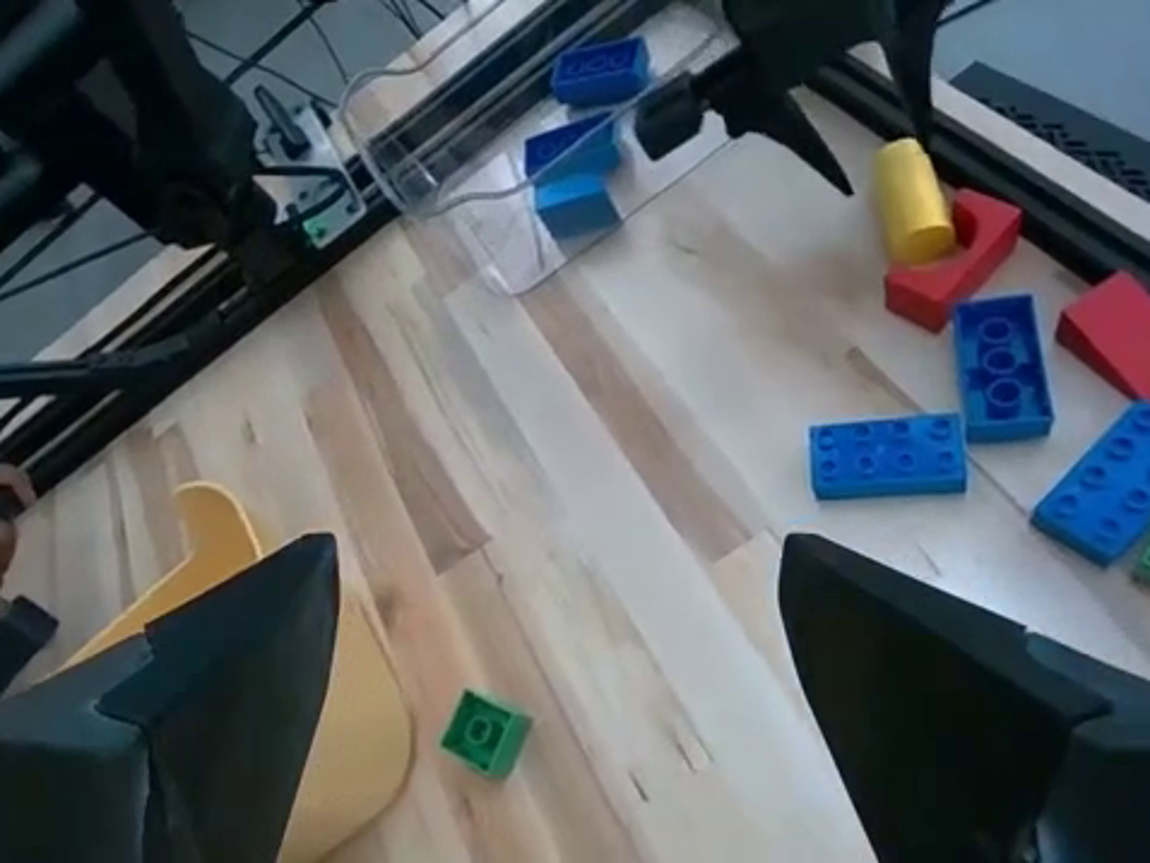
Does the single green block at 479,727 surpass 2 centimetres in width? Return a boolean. True
